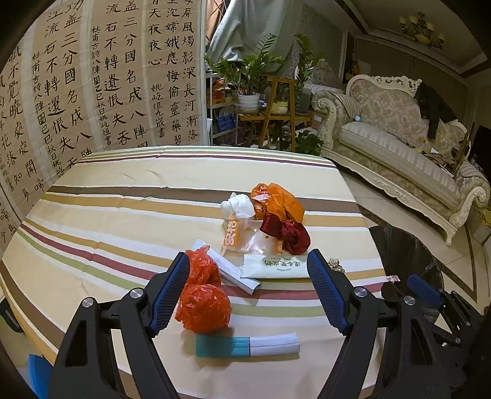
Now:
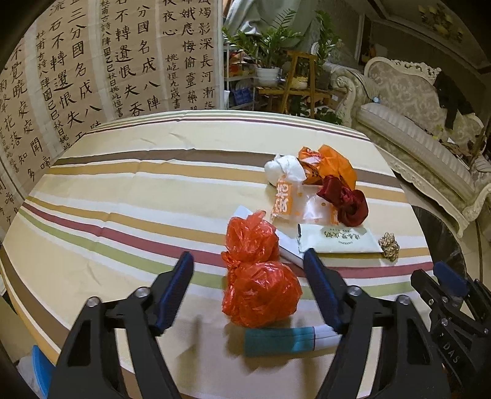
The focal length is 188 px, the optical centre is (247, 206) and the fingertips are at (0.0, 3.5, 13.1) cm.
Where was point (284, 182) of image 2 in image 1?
[233, 219]
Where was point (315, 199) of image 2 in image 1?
[261, 233]
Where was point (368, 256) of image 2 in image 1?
[307, 280]
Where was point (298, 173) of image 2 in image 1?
[246, 211]
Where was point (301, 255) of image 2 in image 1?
[241, 280]
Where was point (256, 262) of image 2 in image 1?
[196, 284]
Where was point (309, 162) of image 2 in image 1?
[259, 199]
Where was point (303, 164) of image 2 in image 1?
[254, 201]
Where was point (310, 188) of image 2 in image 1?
[257, 223]
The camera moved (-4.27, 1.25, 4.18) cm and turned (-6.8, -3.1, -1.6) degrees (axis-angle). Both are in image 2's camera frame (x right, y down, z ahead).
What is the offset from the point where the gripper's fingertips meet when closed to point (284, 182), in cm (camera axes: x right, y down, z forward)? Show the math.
Same point in image 1: (233, 219)
Lens distortion: small
Corrected for the turn = (233, 219) rotated by (6.8, 3.1, 1.6) degrees = (243, 196)
Shift in x = 243 - 284 = -41 px
Pixels from centre = 243 - 247 = -4 px
Depth = (focal length · move right - pixels from centre · move ahead) / shift = (188 · (-4.27) - (-4) · 4.18) / (-41) = (-802.76 - (-16.72)) / (-41) = -786.04 / (-41) = 19.2 cm
Right of the camera = (x - centre x) · depth / focal length = (284 - 247) · 19.2 / 188 = 3.8 cm
Down from the camera = (y - centre y) · depth / focal length = (182 - 206) · 19.2 / 188 = -2.5 cm
From the fingertips = (right, down, depth) - fingertips = (3.8, -2.5, 19.2) - (0.0, 3.5, 13.1) = (3.8, -6.0, 6.1) cm
If I closed now, would that point be between the fingertips? no
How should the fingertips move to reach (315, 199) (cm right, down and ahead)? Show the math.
Same point in image 1: (261, 233)
Lens distortion: too large to triangulate
Depth ≈ 18.2 cm
Right of the camera ≈ 6.9 cm
Down from the camera ≈ -0.7 cm
From the fingertips = (right, down, depth) - fingertips = (6.9, -0.7, 18.2) - (0.0, 3.5, 13.1) = (6.9, -4.2, 5.1) cm
If I closed now, would that point be between the fingertips? no
